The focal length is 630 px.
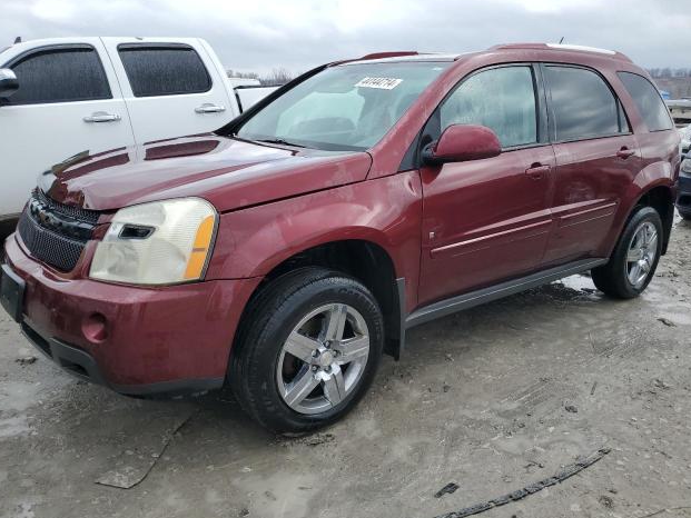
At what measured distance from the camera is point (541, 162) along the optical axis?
359 cm

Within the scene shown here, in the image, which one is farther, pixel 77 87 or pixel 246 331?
pixel 77 87

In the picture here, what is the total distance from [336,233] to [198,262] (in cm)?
62

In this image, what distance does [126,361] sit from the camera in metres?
2.36

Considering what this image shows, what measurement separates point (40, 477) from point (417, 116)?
2.31 meters

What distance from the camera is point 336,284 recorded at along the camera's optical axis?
9.04ft

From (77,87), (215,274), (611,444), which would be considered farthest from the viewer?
(77,87)

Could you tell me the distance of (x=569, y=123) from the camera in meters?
3.86

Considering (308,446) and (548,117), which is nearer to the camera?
(308,446)

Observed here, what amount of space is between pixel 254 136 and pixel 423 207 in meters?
1.19

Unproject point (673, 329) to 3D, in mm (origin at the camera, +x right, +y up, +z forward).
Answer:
(2181, -470, 4201)

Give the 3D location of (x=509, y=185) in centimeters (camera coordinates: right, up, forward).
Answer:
(88, 40, 341)

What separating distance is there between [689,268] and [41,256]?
5.32 m

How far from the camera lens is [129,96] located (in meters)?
5.61

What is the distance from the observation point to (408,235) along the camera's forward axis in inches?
118

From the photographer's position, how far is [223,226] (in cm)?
243

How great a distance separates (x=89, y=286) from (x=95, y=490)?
82cm

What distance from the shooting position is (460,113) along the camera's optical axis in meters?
3.30

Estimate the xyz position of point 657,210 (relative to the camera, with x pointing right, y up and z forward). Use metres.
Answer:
(2.35, 0.36, 4.76)

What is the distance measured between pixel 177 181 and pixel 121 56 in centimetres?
371

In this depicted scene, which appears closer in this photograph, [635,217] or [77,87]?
[635,217]

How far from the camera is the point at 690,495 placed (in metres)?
2.51

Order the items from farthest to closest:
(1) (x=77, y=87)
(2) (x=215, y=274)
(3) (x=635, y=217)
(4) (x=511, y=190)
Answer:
(1) (x=77, y=87), (3) (x=635, y=217), (4) (x=511, y=190), (2) (x=215, y=274)
